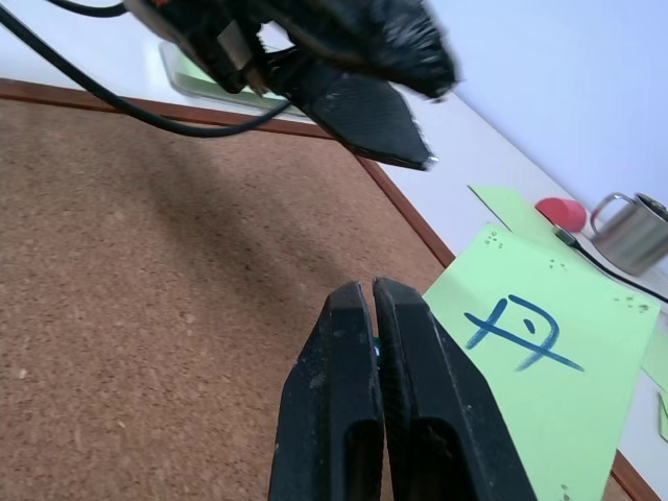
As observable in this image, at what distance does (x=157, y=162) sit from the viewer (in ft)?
0.76

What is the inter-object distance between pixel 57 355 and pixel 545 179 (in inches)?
26.40

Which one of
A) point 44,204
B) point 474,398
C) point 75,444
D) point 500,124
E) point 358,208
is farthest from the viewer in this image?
point 500,124

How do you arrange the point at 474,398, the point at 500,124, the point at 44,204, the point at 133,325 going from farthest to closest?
the point at 500,124 > the point at 44,204 > the point at 133,325 > the point at 474,398

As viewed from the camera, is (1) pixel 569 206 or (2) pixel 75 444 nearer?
(2) pixel 75 444

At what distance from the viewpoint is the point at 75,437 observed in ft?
0.41

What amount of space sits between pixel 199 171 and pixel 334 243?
3.56 inches

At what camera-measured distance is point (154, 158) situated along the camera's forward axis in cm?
23.3

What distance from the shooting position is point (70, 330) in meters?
0.15

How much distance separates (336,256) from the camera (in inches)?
9.52

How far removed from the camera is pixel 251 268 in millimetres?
204

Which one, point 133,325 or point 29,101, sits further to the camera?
point 29,101

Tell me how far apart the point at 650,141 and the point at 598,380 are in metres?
0.59

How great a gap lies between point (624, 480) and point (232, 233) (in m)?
0.24

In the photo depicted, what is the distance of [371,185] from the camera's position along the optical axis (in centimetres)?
32.6

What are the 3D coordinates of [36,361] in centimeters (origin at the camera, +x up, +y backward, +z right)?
(-3.6, -13.4, -9.6)

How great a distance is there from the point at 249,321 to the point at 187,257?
44mm

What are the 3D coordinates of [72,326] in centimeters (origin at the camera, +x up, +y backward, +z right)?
(-2.7, -14.7, -9.2)

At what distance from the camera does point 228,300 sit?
0.18 metres

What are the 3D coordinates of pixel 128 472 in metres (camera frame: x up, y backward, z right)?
(-0.067, -0.123, -0.061)

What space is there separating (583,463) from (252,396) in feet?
0.36

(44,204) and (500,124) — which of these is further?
(500,124)

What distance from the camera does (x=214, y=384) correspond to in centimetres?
15.5
